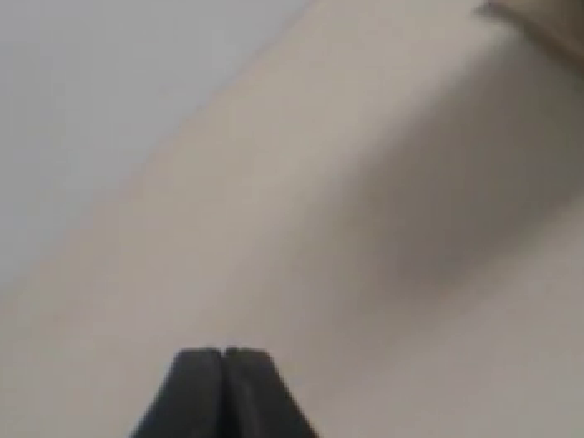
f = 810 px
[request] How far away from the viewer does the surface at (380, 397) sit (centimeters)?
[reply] 35.1cm.
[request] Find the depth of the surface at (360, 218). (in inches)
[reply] 17.3in.
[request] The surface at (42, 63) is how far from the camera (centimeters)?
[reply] 63.1cm.
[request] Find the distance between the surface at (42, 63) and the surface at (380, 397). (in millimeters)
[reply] 415mm.
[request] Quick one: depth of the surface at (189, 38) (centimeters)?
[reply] 65.6cm.
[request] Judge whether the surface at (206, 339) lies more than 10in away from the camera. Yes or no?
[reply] Yes.
